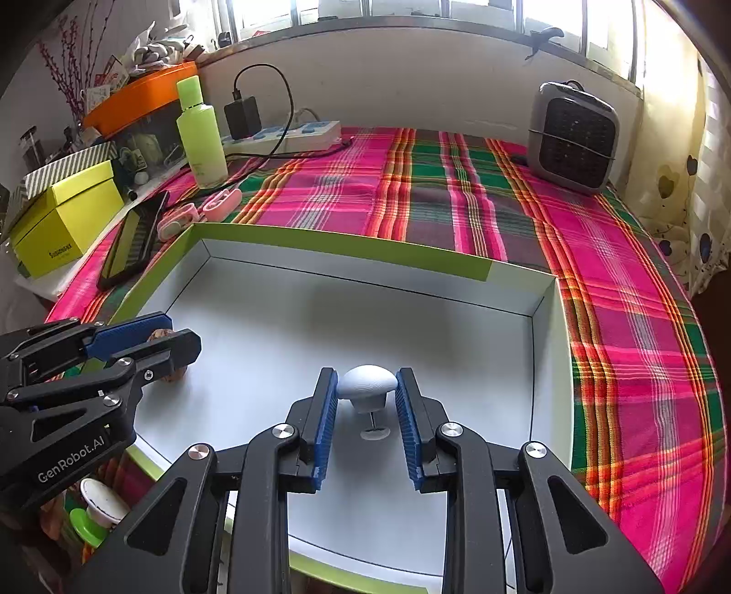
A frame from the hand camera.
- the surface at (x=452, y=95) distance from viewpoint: 39cm.
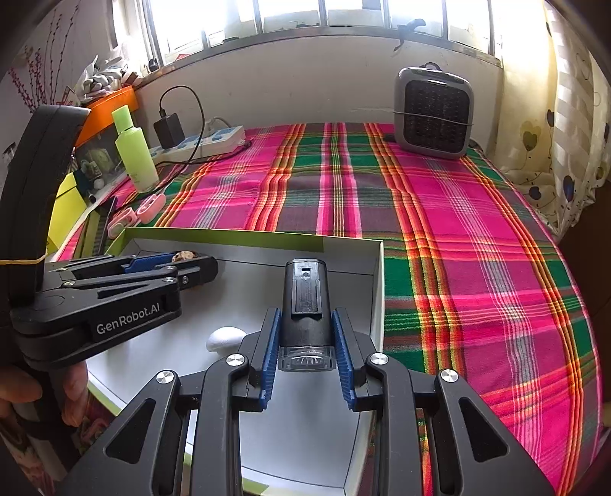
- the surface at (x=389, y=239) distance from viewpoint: 19cm.
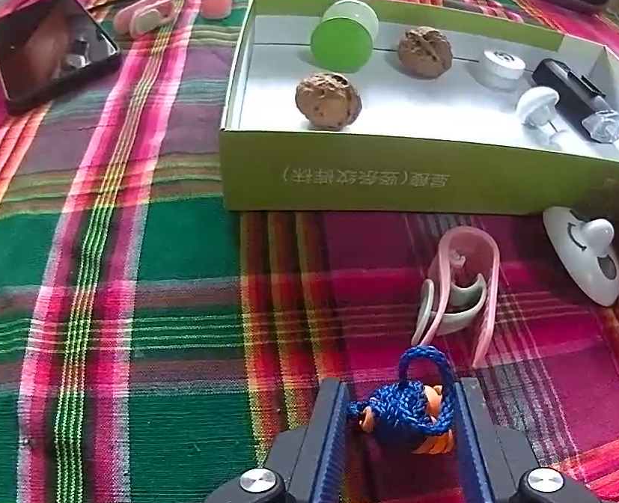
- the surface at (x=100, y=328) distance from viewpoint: 14cm.
